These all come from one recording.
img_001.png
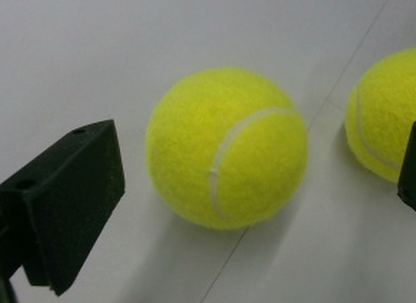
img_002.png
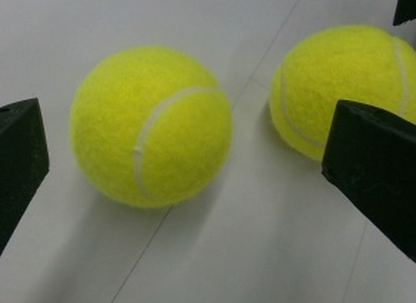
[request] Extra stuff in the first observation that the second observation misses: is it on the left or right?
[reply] Left.
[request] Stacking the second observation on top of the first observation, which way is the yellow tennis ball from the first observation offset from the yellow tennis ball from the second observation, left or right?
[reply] Right.
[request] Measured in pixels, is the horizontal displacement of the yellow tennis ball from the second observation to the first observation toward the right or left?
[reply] Right.
